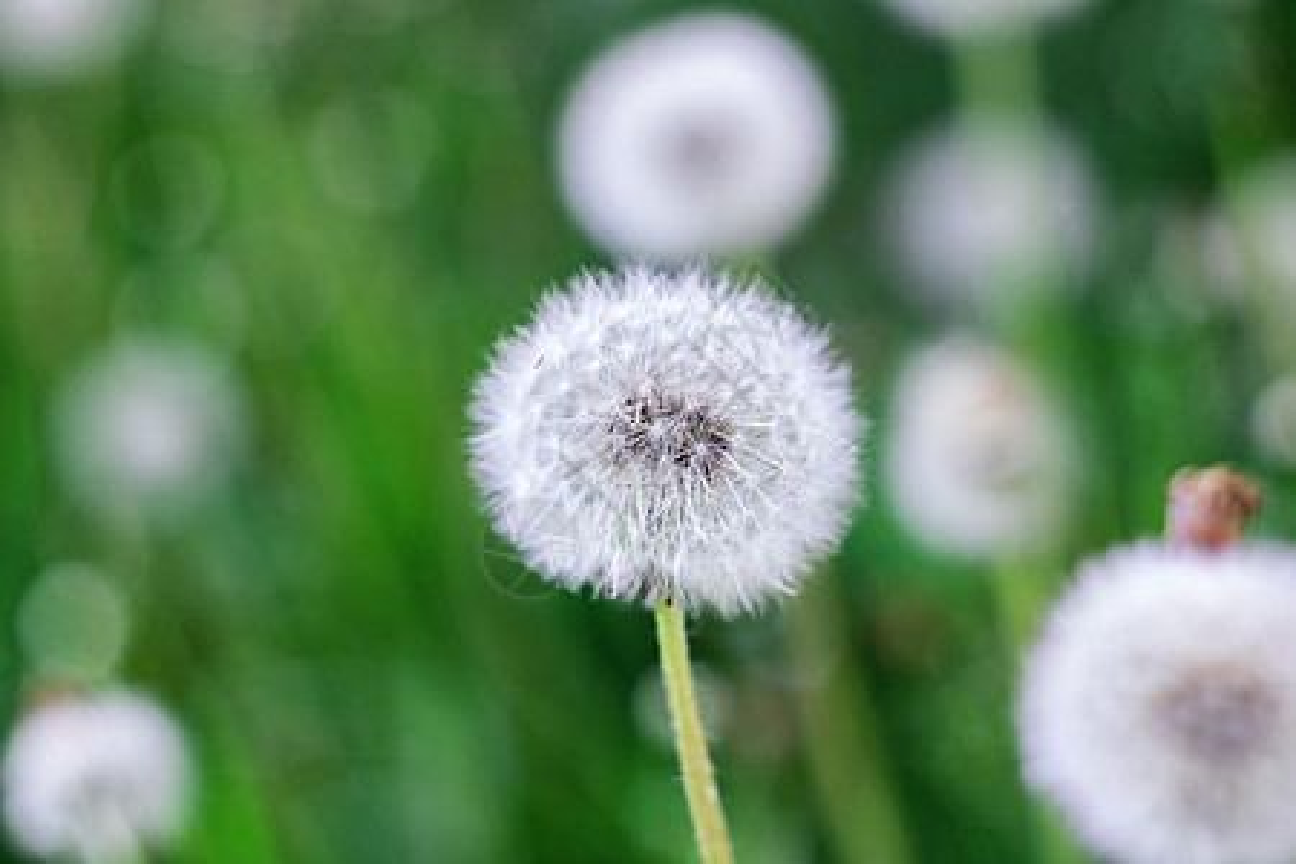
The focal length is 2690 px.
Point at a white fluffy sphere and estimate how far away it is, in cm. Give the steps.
Pixel: (669, 439)
Endpoints: (473, 407), (856, 470)
Apparent size = sqrt((856 - 473)^2 + (470 - 407)^2) = 388 px
Actual size: about 4.4 cm
Depth = focal length * actual size / apparent size = 2690 * 4.4 / 388 = 30.5 cm
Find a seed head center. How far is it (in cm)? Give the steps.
Pixel: (669, 436)
Endpoints: (612, 421), (727, 450)
Apparent size = sqrt((727 - 612)^2 + (450 - 421)^2) = 119 px
Actual size: about 1.4 cm
Depth = focal length * actual size / apparent size = 2690 * 1.4 / 119 = 31.6 cm
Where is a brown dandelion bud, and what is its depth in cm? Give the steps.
Pixel: (1211, 508)
Endpoints: (1167, 525), (1257, 488)
Apparent size = sqrt((1257 - 1167)^2 + (525 - 488)^2) = 97 px
Actual size: about 1.2 cm
Depth = focal length * actual size / apparent size = 2690 * 1.2 / 97 = 33.3 cm
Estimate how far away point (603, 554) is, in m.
0.299
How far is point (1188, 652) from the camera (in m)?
0.321
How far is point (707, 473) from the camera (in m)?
0.306
